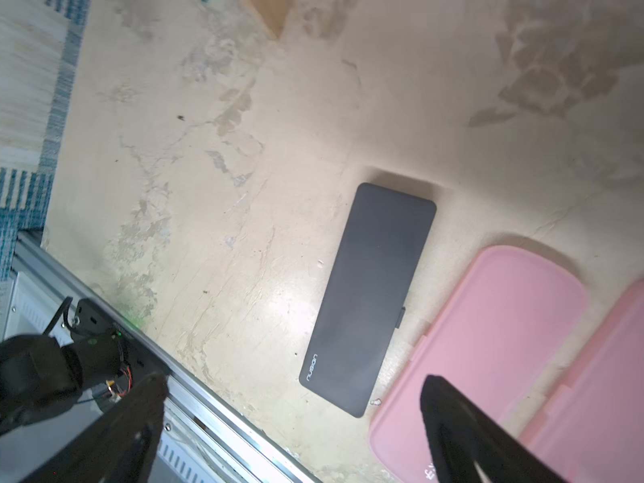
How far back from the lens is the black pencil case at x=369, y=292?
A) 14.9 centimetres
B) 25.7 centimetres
B
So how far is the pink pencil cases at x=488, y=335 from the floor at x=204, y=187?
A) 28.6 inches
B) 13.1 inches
B
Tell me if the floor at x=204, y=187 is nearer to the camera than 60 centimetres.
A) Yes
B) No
A
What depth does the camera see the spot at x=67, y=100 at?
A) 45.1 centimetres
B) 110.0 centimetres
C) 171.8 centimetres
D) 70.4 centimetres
A
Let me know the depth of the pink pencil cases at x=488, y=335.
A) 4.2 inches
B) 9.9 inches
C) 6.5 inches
B
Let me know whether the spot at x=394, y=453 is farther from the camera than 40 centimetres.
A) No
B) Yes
A
